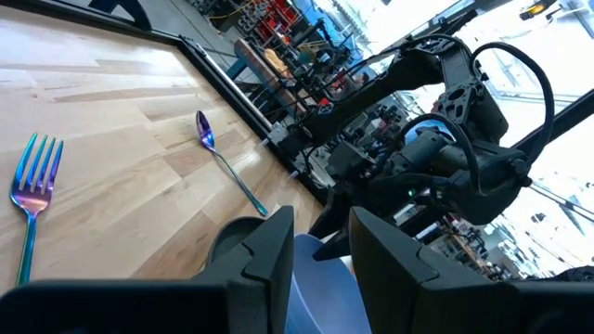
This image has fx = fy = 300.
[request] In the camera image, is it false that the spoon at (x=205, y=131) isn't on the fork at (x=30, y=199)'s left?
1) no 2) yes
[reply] 1) no
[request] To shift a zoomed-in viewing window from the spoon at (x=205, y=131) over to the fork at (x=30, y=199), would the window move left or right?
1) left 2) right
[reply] 1) left
